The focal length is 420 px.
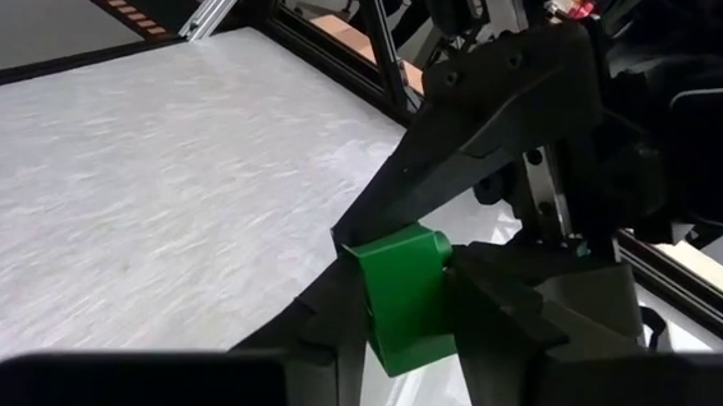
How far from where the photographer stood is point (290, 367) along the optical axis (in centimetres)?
4.1

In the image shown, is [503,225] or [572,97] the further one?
[503,225]

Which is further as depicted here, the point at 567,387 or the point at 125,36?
the point at 125,36

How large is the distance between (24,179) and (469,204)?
1.322 feet

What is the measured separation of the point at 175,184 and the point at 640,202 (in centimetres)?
30.0

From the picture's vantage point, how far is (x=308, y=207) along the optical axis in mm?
365

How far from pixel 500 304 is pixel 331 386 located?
0.105ft

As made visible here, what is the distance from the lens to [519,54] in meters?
0.12

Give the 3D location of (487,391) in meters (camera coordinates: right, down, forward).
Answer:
(0.023, 0.035, 0.076)

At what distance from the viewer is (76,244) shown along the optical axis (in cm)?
25.5

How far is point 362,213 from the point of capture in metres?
0.11

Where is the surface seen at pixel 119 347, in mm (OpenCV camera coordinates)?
(-133, 80, 226)

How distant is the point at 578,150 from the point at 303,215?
24.6cm

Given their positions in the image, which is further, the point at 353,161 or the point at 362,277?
the point at 353,161

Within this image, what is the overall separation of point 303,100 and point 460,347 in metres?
0.43

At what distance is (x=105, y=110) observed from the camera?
0.34 meters

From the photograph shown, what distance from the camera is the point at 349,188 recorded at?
16.00 inches

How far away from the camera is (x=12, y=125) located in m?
0.29

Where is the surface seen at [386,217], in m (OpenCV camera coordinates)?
(0.007, 0.004, 0.111)

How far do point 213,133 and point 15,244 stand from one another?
0.587 ft

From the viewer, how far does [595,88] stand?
0.12 meters

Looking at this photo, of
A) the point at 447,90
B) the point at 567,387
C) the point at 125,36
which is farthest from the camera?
the point at 125,36

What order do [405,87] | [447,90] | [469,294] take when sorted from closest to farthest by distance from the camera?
1. [469,294]
2. [447,90]
3. [405,87]
